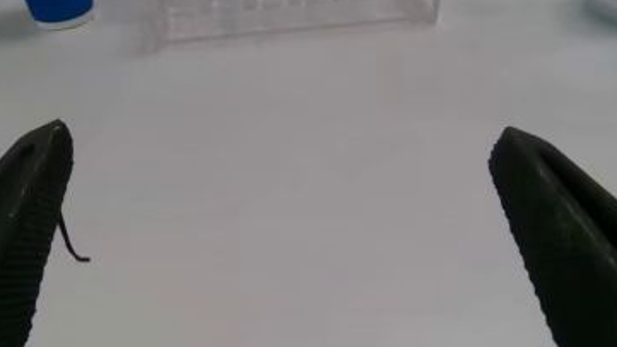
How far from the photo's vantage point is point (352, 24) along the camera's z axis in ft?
1.561

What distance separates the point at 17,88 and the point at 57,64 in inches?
1.58

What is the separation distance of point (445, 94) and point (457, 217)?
0.118m

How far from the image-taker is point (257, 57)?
440mm

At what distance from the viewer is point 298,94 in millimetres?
399

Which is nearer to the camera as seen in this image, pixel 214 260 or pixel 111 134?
pixel 214 260

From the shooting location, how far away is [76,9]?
0.475m

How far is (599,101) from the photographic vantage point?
39.2 centimetres

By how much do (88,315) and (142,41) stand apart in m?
0.276

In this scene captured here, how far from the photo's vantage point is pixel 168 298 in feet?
0.874

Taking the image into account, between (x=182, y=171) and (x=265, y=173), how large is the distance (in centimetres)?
5.2

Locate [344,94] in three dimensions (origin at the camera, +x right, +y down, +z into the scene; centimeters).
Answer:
(2.4, -5.6, 39.9)

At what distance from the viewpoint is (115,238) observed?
0.967ft

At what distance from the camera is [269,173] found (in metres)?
0.336

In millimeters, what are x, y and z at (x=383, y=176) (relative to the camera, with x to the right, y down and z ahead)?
(43, 2, 334)

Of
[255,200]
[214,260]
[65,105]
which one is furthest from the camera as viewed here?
[65,105]

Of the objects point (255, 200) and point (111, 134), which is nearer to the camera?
point (255, 200)

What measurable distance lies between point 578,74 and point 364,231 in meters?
0.222

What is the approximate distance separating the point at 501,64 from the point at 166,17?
265 mm

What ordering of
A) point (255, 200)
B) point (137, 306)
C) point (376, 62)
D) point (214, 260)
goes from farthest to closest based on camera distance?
point (376, 62), point (255, 200), point (214, 260), point (137, 306)

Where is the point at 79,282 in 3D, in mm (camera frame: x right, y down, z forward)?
(-117, 56, 271)

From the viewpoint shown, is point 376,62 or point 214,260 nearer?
point 214,260

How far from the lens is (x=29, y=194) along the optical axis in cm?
8.9
